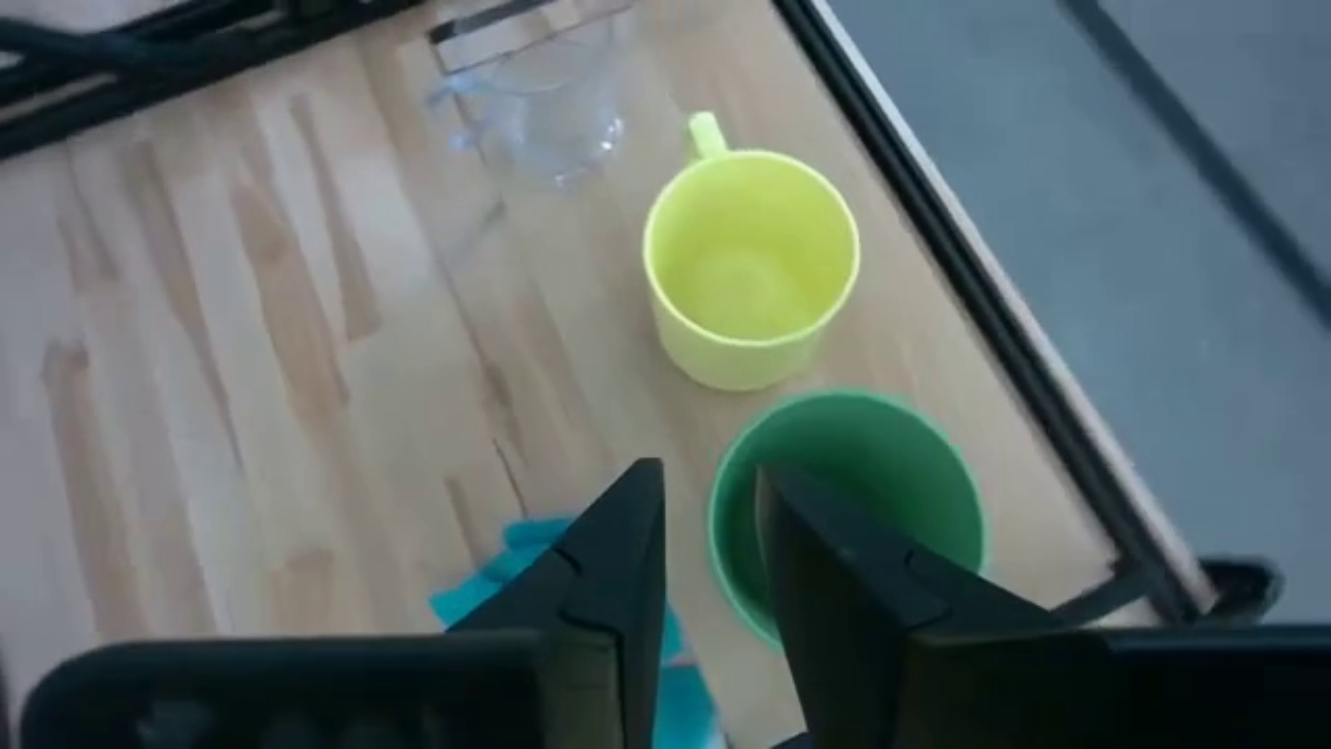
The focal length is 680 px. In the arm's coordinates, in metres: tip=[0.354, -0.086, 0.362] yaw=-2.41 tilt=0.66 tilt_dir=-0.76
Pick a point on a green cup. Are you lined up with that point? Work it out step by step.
Green cup: pixel (843, 433)
Where the gripper would land, going straight down: (716, 532)
Error right in the picture ~ 0.046 m
Error up in the picture ~ 0.034 m
Picture right, in the arm's axes = (cos(yaw), sin(yaw)) = (cos(-2.41), sin(-2.41)) = (-0.744, -0.668)
Picture up, in the arm's axes = (-sin(yaw), cos(yaw)) = (0.668, -0.744)
Move = error right * picture right + error up * picture up = 0.046 * (-0.744, -0.668) + 0.034 * (0.668, -0.744) = (-0.012, -0.056) m
Target = tip + move = (0.354, -0.086) + (-0.012, -0.056) = (0.342, -0.142) m
Distance to move = sqrt((-0.012)**2 + (-0.056)**2) = 0.057 m
Lined up (within 0.02 m)? 0.057 >= 0.02, so no
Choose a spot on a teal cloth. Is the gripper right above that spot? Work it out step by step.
Teal cloth: pixel (691, 714)
Where the gripper would land, going straight down: (716, 532)
Error right in the picture ~ -0.013 m
Error up in the picture ~ -0.093 m
Picture right, in the arm's axes = (cos(yaw), sin(yaw)) = (cos(-2.41), sin(-2.41)) = (-0.744, -0.668)
Picture up, in the arm's axes = (-sin(yaw), cos(yaw)) = (0.668, -0.744)
Move = error right * picture right + error up * picture up = -0.013 * (-0.744, -0.668) + (-0.093) * (0.668, -0.744) = (-0.052, 0.078) m
Target = tip + move = (0.354, -0.086) + (-0.052, 0.078) = (0.302, -0.008) m
Distance to move = sqrt((-0.052)**2 + 0.078**2) = 0.094 m
Lined up (within 0.02 m)? 0.094 >= 0.02, so no
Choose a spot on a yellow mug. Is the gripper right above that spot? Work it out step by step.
Yellow mug: pixel (751, 242)
Where the gripper would land, going straight down: (716, 532)
Error right in the picture ~ 0.021 m
Error up in the picture ~ 0.137 m
Picture right, in the arm's axes = (cos(yaw), sin(yaw)) = (cos(-2.41), sin(-2.41)) = (-0.744, -0.668)
Picture up, in the arm's axes = (-sin(yaw), cos(yaw)) = (0.668, -0.744)
Move = error right * picture right + error up * picture up = 0.021 * (-0.744, -0.668) + 0.137 * (0.668, -0.744) = (0.076, -0.116) m
Target = tip + move = (0.354, -0.086) + (0.076, -0.116) = (0.430, -0.202) m
Distance to move = sqrt(0.076**2 + (-0.116)**2) = 0.139 m
Lined up (within 0.02 m)? 0.139 >= 0.02, so no
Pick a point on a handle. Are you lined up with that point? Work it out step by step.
Handle: pixel (710, 146)
Where the gripper would land, going straight down: (716, 532)
Error right in the picture ~ 0.002 m
Error up in the picture ~ 0.165 m
Picture right, in the arm's axes = (cos(yaw), sin(yaw)) = (cos(-2.41), sin(-2.41)) = (-0.744, -0.668)
Picture up, in the arm's axes = (-sin(yaw), cos(yaw)) = (0.668, -0.744)
Move = error right * picture right + error up * picture up = 0.002 * (-0.744, -0.668) + 0.165 * (0.668, -0.744) = (0.109, -0.124) m
Target = tip + move = (0.354, -0.086) + (0.109, -0.124) = (0.463, -0.210) m
Distance to move = sqrt(0.109**2 + (-0.124)**2) = 0.165 m
Lined up (within 0.02 m)? 0.165 >= 0.02, so no
